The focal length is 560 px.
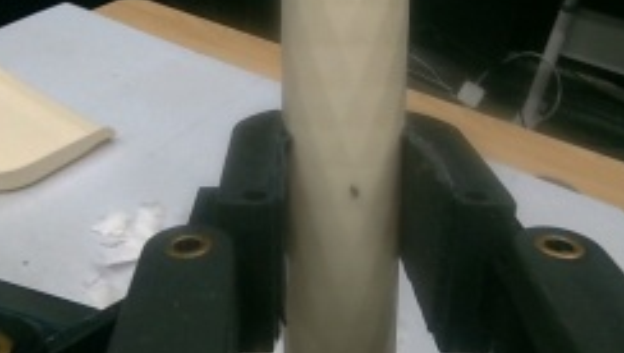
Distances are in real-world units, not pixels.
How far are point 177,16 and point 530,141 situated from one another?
0.413m

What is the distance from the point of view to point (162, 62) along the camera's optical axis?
0.527 meters

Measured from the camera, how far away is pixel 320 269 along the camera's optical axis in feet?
0.315

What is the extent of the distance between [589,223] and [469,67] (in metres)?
1.559

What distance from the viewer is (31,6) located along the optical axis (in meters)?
1.227

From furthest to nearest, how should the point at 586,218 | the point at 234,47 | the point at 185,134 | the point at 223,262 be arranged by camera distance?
1. the point at 234,47
2. the point at 185,134
3. the point at 586,218
4. the point at 223,262

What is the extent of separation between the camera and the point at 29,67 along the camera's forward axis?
49.9 cm

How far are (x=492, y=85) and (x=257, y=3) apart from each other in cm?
80.5

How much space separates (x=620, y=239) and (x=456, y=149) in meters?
0.355

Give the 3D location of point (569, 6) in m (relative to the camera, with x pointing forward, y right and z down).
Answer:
(1.501, 0.698, -0.464)

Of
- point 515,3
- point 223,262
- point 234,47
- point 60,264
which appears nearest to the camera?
point 223,262

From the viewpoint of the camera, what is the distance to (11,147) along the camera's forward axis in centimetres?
40.8

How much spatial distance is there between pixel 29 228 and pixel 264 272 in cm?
32.3

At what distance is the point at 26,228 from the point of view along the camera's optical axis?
1.146 ft

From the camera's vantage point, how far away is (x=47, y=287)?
317 millimetres

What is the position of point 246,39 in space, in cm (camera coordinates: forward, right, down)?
(61.0, -7.3, -15.3)

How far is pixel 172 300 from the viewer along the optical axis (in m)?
0.063

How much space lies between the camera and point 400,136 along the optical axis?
9.6cm

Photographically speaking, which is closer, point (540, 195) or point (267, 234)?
point (267, 234)

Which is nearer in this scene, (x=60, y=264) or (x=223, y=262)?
(x=223, y=262)

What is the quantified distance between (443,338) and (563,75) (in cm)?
180.1

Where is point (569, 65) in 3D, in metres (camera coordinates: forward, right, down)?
(1.740, 0.803, -0.350)
